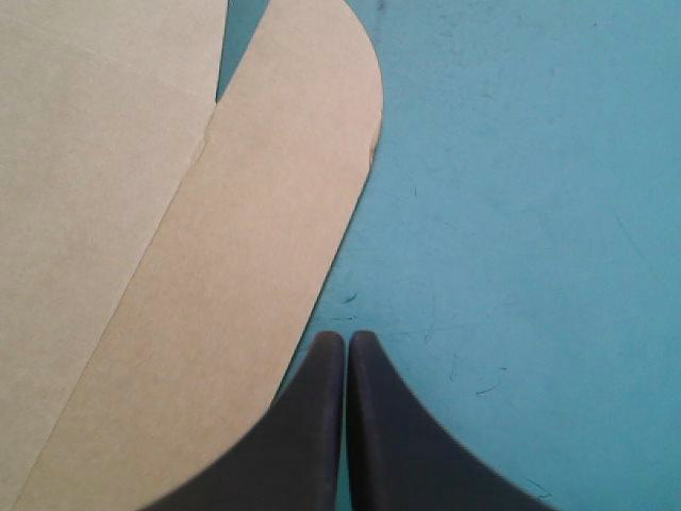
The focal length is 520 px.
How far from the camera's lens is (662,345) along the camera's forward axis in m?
0.28

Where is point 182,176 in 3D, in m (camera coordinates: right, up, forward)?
(-0.088, 0.031, 0.297)

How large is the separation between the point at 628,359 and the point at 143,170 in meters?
0.28

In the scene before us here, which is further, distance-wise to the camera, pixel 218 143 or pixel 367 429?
pixel 218 143

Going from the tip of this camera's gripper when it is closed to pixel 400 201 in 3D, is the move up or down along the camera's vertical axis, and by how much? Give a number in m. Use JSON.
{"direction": "up", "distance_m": 0.049}

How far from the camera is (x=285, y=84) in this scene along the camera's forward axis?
0.32 metres

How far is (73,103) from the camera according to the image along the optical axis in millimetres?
307

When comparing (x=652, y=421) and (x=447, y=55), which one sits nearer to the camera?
(x=652, y=421)

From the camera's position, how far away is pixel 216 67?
1.040 ft

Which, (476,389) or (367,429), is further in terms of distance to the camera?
(476,389)

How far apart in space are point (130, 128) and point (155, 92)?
0.088ft

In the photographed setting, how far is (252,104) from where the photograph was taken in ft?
1.02

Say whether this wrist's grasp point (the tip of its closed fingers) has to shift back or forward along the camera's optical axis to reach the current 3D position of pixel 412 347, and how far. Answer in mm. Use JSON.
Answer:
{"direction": "forward", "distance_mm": 159}

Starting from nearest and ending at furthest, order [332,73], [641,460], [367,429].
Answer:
1. [367,429]
2. [641,460]
3. [332,73]

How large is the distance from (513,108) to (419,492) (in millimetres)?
287

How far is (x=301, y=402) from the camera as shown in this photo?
8.7 cm

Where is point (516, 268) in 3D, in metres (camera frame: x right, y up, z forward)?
(0.098, -0.021, 0.291)

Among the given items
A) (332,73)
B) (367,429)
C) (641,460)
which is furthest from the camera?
(332,73)

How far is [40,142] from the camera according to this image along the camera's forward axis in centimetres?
30.0

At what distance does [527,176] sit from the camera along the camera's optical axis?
11.93 inches

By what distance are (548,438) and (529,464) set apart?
1.7cm

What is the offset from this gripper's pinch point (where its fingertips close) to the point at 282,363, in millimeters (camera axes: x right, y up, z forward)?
(-31, -37, 152)

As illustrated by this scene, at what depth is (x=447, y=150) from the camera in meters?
0.31

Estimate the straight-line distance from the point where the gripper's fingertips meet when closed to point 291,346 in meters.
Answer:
0.16

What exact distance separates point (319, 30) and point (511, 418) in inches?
9.75

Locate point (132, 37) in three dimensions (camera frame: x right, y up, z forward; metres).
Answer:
(-0.125, 0.117, 0.321)

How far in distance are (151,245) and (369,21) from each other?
187mm
